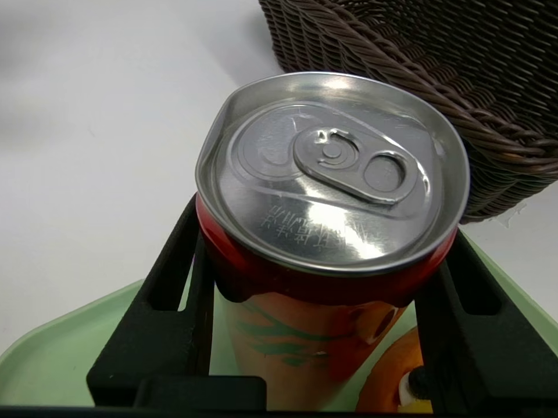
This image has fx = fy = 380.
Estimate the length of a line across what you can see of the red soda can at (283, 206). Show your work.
Actual span ≈ 6.5 cm
Edges: (203, 145), (409, 302)
Span in the image = √((409 − 203)² + (302 − 145)²) = 259 px
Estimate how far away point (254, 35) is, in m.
0.385
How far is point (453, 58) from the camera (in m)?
0.347
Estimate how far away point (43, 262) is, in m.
0.223
